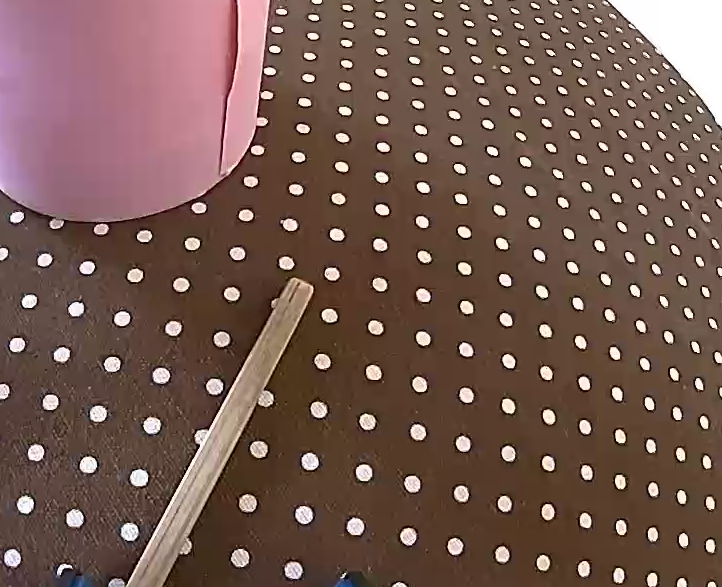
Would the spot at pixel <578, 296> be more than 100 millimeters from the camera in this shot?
yes
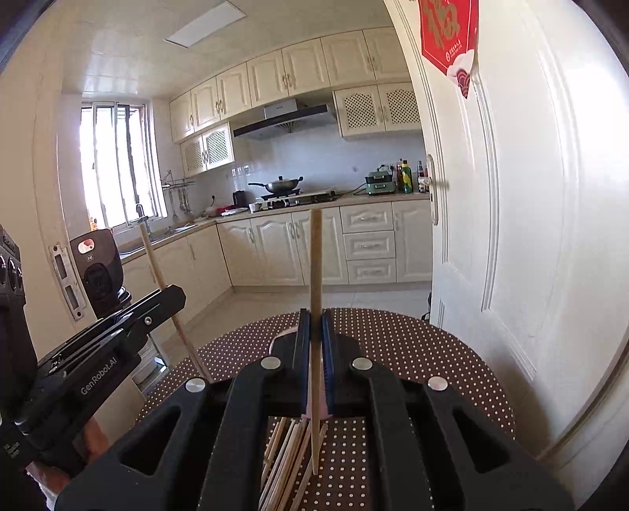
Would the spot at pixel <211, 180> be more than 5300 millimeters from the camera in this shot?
no
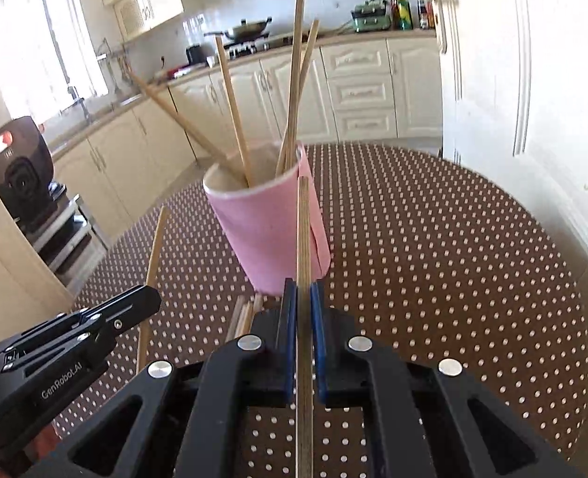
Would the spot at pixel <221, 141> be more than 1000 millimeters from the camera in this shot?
yes
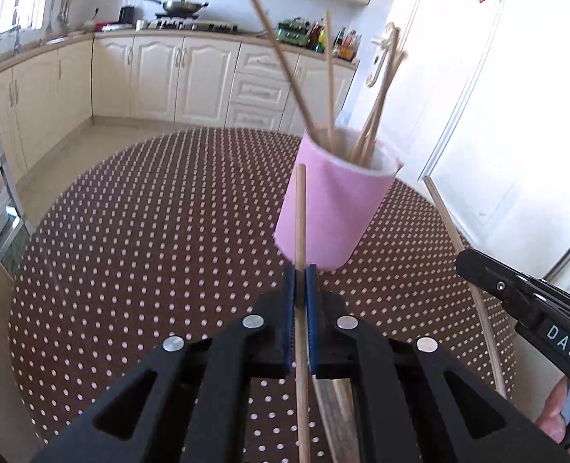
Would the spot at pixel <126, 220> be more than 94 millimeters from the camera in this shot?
yes
